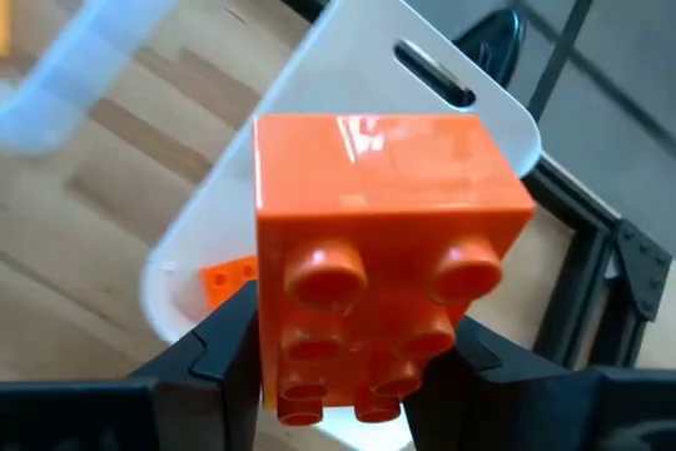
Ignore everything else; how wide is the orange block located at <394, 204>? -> 32 mm
